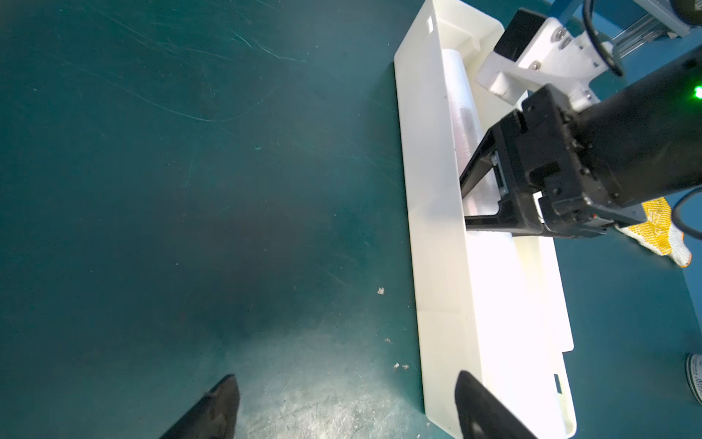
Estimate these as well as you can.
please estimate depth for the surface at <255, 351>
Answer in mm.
Maybe 169 millimetres.

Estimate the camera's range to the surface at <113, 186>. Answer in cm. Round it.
It's 16 centimetres away.

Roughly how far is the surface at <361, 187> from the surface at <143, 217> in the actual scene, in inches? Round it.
Around 6 inches, point to point.

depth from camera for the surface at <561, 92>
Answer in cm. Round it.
I'd say 14 centimetres.

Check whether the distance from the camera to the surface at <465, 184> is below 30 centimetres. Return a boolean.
true

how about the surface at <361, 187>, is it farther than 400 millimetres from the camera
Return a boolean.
false

